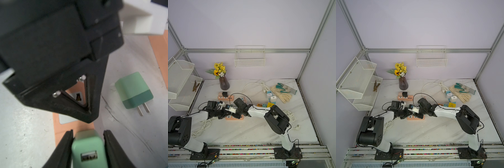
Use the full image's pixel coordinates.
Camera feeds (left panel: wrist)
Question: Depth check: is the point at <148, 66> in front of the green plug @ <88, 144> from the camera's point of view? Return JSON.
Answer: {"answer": false}

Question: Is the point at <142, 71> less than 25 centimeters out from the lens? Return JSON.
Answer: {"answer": true}

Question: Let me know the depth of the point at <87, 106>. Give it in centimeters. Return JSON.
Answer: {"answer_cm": 10.8}

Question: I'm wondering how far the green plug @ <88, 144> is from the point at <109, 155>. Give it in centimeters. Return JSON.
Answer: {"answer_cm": 2.0}

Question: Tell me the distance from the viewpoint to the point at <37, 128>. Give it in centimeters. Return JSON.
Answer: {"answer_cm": 14.3}

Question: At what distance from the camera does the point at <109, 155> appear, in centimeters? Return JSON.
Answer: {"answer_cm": 7.4}

